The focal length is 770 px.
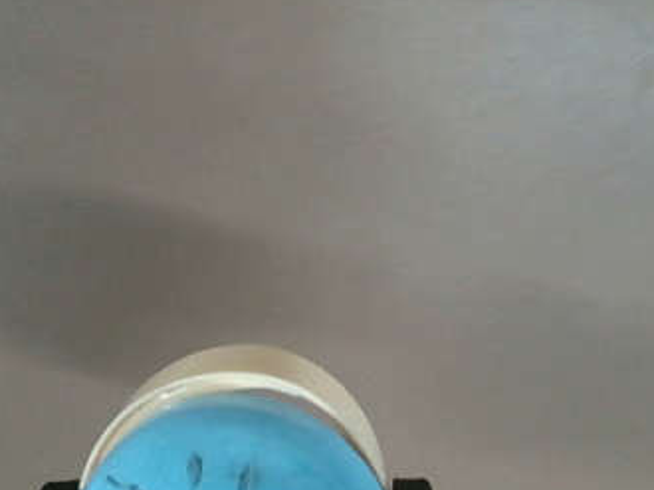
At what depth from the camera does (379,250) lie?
10.71 inches

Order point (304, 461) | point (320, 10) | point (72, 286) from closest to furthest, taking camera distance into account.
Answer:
point (304, 461) < point (320, 10) < point (72, 286)

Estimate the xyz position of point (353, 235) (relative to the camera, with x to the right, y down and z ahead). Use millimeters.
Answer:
(9, -4, 270)

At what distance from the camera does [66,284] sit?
0.273m

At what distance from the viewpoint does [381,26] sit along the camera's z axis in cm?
25.2

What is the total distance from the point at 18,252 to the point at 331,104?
0.404 feet

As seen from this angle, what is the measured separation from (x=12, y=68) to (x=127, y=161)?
0.162 ft

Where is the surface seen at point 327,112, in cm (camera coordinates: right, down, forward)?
(0.0, -4.5, 25.9)

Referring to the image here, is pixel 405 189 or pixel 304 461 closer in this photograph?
pixel 304 461

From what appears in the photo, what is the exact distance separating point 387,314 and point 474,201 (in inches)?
1.99

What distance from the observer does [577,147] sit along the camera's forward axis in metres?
0.264

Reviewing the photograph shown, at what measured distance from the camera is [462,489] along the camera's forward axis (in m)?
0.297

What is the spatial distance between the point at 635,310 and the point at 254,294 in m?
0.136

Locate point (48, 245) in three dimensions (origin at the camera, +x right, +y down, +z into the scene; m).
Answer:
(-0.099, 0.000, 0.269)

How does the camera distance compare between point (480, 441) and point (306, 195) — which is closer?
point (306, 195)

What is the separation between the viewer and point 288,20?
0.250 meters

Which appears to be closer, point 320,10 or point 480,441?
point 320,10

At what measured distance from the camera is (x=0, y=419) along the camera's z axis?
0.940 feet

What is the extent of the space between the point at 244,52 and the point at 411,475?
6.61 inches

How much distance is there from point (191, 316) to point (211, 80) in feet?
0.277

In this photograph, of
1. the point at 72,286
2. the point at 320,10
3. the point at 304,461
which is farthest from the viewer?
the point at 72,286

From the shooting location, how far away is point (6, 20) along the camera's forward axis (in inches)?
9.77

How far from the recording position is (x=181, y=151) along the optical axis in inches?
10.28
